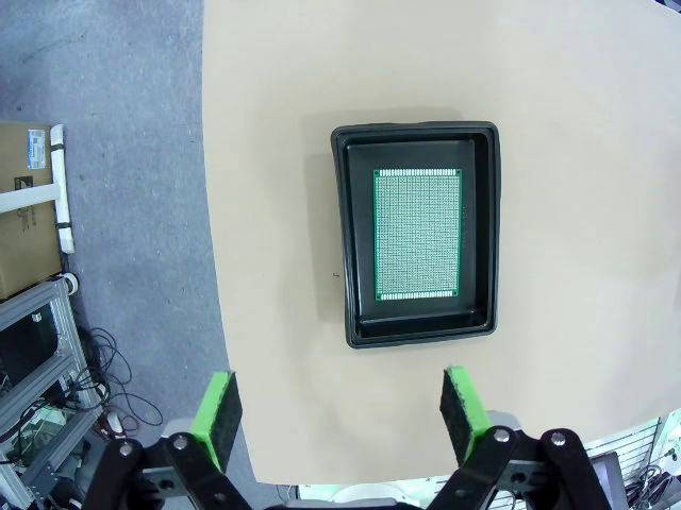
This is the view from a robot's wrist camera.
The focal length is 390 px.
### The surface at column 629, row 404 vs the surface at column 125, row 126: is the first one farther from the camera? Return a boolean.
false

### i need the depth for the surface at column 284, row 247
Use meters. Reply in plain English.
Its depth is about 0.341 metres.

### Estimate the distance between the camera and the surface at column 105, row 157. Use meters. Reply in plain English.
It's 1.149 metres away.

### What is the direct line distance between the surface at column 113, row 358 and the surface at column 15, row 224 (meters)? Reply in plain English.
Looks like 0.687 metres.

